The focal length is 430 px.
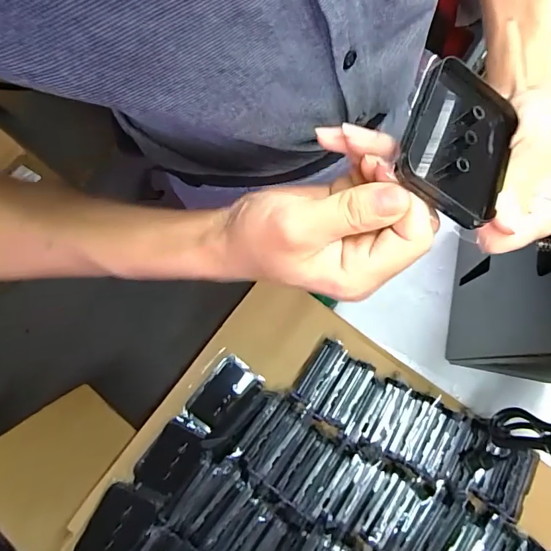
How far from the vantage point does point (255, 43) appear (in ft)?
0.673

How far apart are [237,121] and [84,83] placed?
7.5 centimetres

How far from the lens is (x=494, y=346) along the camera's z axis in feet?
1.541

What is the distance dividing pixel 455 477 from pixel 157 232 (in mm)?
424

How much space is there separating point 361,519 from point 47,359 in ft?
3.966

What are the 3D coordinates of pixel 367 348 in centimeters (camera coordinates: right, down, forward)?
(12.8, 9.6, 57.1)

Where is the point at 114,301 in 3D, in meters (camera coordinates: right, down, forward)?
(-0.536, 0.083, 1.619)

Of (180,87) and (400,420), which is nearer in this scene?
(180,87)

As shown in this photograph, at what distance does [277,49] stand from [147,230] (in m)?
0.132

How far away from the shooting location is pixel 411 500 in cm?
47.9

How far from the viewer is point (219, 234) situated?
0.254m

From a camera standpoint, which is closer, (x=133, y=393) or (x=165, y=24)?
(x=165, y=24)

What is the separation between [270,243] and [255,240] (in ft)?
0.033

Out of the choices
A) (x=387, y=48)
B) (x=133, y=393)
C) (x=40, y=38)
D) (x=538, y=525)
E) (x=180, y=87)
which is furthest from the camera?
(x=133, y=393)

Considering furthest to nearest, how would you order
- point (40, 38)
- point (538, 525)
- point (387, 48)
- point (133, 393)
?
point (133, 393), point (538, 525), point (387, 48), point (40, 38)

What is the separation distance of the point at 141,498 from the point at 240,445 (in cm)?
13.7

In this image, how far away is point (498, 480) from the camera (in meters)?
0.463

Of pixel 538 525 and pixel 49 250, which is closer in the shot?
pixel 49 250

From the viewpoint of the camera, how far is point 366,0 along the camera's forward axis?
0.716 ft

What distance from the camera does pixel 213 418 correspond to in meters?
0.548

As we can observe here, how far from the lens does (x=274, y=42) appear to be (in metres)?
0.210

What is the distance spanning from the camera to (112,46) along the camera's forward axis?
0.183 metres

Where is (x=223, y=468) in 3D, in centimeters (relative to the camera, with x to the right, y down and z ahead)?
(-5.0, 21.0, 50.2)
